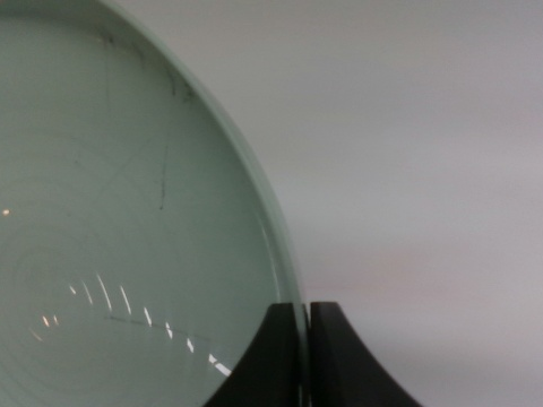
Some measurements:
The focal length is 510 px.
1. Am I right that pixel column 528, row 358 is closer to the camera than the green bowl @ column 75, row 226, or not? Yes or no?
No.
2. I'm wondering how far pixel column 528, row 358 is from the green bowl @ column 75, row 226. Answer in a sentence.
The segment joining the green bowl @ column 75, row 226 and pixel column 528, row 358 has a length of 250 millimetres.
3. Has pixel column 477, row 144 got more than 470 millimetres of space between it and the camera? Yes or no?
No.
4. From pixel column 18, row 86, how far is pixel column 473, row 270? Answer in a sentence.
The real-world distance between pixel column 18, row 86 and pixel column 473, row 270 is approximately 245 millimetres.
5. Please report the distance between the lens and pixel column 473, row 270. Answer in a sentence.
From the viewpoint of this photo, pixel column 473, row 270 is 290 millimetres away.
